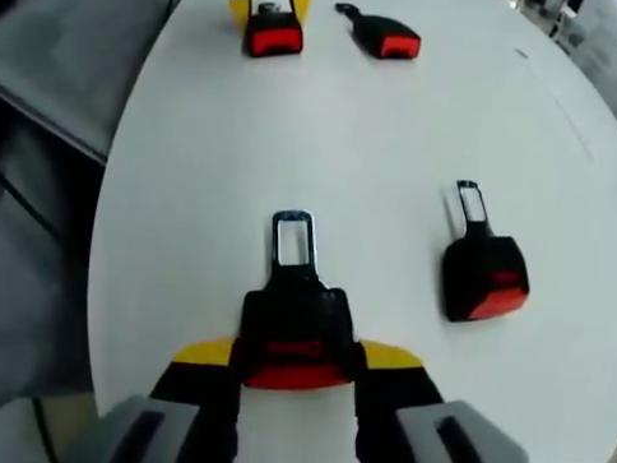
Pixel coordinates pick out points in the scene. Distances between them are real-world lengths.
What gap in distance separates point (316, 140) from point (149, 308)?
14.9 cm

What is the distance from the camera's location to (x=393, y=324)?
0.135 m

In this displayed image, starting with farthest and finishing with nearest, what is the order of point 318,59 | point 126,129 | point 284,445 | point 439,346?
point 318,59
point 126,129
point 439,346
point 284,445

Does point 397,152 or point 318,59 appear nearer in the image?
point 397,152

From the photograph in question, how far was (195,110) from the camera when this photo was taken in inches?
7.22

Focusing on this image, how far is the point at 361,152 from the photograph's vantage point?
174 mm

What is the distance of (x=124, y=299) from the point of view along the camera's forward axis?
12.9 centimetres

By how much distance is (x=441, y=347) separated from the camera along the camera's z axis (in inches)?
5.14

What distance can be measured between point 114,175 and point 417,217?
0.213m

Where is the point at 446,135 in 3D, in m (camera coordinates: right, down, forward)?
(0.112, -0.075, 0.187)

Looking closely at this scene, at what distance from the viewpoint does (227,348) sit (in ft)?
0.303

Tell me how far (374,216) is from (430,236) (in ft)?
0.125

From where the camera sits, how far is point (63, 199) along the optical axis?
148mm

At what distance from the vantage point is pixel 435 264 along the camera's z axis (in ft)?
0.485

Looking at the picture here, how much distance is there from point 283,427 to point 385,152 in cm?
17.9

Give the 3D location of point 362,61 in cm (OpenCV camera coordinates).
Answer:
(5.4, -15.9, 21.7)

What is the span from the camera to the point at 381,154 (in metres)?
0.174

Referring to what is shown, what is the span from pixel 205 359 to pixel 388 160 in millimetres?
158

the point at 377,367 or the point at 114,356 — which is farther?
the point at 114,356

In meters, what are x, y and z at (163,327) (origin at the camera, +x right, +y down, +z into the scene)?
(-0.078, 0.053, 0.126)

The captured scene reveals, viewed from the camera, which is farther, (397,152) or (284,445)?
(397,152)

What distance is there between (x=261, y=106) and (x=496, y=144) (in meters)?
0.205

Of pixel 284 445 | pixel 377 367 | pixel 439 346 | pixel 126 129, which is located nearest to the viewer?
pixel 377 367
